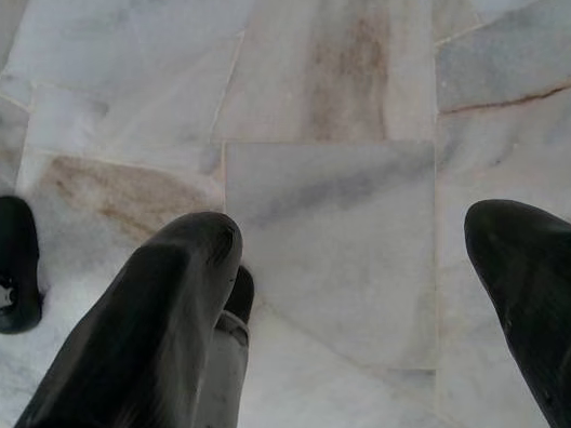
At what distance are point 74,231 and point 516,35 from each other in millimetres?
726

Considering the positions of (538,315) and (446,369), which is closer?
(538,315)

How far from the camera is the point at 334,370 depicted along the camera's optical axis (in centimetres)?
66.0

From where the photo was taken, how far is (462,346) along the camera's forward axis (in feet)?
2.19

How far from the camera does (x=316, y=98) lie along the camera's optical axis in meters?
0.64

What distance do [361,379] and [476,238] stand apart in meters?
0.62

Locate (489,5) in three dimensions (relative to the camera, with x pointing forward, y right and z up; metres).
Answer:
(0.652, 0.310, 0.317)

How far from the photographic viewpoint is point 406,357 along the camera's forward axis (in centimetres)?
66.4

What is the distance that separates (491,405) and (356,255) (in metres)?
0.31

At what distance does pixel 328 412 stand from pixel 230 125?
44.8 centimetres

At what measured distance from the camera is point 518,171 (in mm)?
662

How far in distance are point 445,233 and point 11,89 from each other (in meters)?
0.67

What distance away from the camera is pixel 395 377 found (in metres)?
0.66

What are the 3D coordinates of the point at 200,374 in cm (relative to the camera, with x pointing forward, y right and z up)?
(7.8, -1.5, -2.8)

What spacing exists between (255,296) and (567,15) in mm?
638

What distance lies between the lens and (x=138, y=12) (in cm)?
62.2

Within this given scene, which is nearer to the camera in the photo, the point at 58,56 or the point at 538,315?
the point at 538,315

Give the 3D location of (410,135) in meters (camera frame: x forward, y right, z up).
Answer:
(0.652, 0.186, 0.117)

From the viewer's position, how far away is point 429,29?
0.65m

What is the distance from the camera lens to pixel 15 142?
622 mm

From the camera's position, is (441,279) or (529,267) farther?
(441,279)
